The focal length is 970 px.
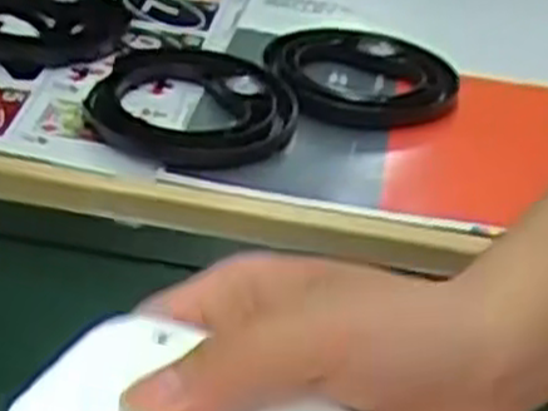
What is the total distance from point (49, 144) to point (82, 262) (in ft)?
0.25

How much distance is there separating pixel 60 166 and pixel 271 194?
0.12 meters

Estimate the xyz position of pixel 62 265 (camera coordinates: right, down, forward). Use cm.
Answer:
(-11.9, 3.3, 54.2)

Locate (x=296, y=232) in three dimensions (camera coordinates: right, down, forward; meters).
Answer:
(0.012, 0.015, 0.531)

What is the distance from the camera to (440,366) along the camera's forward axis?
0.897 feet

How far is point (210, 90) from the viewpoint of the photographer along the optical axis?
63.5 cm

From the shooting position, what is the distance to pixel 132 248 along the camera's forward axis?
21.46 inches

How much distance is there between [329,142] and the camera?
629 mm

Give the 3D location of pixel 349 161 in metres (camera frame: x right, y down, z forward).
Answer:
(0.048, -0.029, 0.638)

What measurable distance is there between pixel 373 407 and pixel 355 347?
0.02 meters

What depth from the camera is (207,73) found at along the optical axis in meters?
0.65

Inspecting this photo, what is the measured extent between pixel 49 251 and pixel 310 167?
17.9cm

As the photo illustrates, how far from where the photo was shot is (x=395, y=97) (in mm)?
677

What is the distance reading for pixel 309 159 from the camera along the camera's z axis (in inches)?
24.54

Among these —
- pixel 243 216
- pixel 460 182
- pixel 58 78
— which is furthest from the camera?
pixel 460 182

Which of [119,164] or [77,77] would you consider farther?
[77,77]

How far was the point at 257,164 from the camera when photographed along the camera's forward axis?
587 mm

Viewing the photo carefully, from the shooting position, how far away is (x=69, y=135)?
580mm

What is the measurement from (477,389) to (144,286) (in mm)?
297

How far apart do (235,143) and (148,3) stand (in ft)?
0.67

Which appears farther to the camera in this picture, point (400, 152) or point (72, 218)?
point (400, 152)

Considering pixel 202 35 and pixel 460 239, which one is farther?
pixel 202 35

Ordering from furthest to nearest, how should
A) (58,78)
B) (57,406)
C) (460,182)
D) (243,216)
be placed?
1. (460,182)
2. (58,78)
3. (243,216)
4. (57,406)
